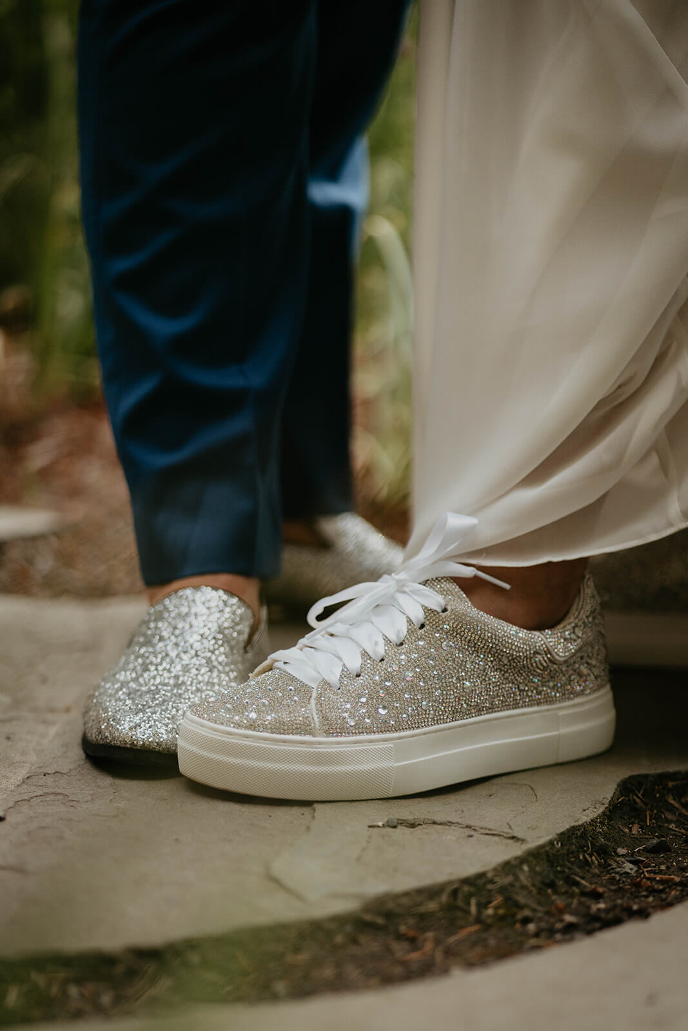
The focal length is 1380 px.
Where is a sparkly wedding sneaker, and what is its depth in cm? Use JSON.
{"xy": [407, 693], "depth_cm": 81.9}
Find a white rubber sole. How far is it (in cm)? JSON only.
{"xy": [394, 752], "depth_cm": 80.7}
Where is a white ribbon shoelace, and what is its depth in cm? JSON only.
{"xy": [378, 609], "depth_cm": 85.7}
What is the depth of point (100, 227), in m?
0.93
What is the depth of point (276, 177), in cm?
95.3
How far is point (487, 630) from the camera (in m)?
0.84
